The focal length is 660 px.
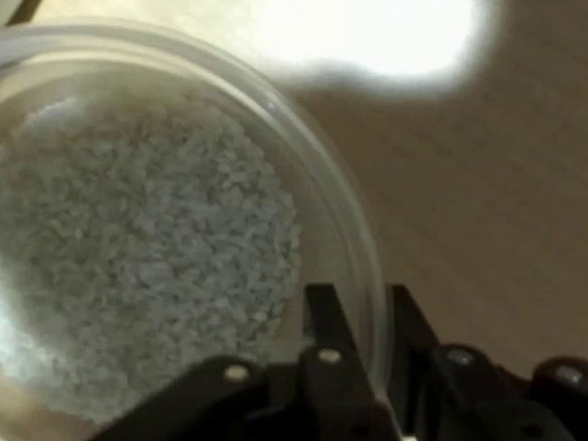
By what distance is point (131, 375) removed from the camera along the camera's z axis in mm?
210

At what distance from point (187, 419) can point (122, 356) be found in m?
0.11

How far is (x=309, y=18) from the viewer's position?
20.8 cm

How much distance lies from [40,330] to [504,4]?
0.18 meters

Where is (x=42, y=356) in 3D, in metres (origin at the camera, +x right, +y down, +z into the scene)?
(-0.083, 0.045, 0.208)

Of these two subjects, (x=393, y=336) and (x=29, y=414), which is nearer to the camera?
(x=393, y=336)

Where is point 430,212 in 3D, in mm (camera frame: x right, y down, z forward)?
(44, -2, 221)

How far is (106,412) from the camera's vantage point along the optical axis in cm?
21.2

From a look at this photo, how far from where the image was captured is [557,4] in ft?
0.69

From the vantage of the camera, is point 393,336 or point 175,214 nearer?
point 393,336

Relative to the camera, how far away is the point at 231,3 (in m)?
0.21

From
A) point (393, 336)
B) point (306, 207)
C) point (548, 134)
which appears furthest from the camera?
point (548, 134)

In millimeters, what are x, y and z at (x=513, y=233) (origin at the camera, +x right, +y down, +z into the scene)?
(71, 4, 223)

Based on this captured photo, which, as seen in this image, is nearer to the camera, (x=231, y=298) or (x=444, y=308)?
(x=231, y=298)

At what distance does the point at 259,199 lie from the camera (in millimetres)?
198

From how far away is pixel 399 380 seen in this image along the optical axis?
0.482 ft

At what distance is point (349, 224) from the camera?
0.569ft

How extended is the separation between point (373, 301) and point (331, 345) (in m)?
0.04

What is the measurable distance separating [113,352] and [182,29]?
0.348 feet

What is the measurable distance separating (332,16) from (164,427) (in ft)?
0.48

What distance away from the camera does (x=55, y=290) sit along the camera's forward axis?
205 mm

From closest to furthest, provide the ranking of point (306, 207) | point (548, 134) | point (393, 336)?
1. point (393, 336)
2. point (306, 207)
3. point (548, 134)

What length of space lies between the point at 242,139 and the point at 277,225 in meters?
0.03
